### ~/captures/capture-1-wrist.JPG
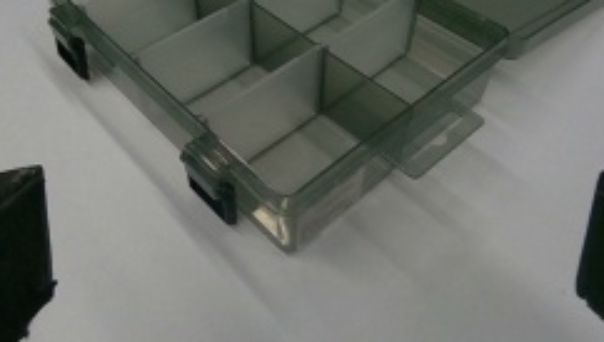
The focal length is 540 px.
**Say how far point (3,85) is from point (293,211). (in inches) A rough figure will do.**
About 7 inches.

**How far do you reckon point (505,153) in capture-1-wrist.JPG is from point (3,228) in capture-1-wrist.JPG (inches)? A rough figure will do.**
About 9 inches.

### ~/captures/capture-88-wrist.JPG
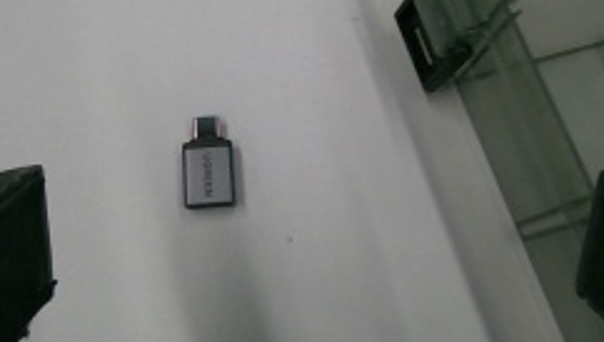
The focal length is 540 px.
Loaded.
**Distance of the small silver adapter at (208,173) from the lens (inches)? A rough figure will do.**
About 6 inches.

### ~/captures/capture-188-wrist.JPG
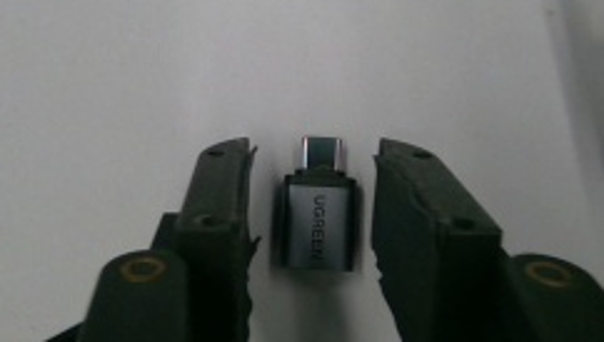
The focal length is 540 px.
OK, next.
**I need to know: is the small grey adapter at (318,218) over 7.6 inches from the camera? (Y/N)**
N.

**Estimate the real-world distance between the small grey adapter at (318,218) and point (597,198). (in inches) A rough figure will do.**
About 2 inches.

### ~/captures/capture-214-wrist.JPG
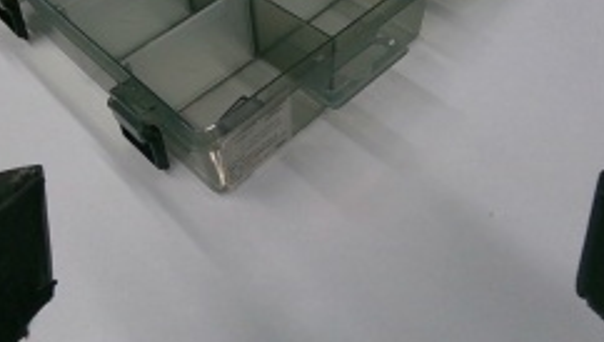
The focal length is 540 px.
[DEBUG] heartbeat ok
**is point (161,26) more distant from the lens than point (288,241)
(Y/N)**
Y.

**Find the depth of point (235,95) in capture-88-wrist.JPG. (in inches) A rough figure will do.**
About 6 inches.

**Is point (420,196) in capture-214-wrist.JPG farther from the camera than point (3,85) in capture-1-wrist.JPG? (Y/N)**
N.

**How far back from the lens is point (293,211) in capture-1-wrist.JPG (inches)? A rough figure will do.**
About 7 inches.

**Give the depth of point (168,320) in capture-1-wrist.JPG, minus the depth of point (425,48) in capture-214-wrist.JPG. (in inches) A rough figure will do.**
-2 inches.

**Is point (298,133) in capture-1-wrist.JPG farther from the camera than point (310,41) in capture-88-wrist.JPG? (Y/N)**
Y.

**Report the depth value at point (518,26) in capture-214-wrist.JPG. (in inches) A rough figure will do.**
About 10 inches.

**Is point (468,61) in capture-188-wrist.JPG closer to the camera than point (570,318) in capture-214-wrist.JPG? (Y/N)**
Y.

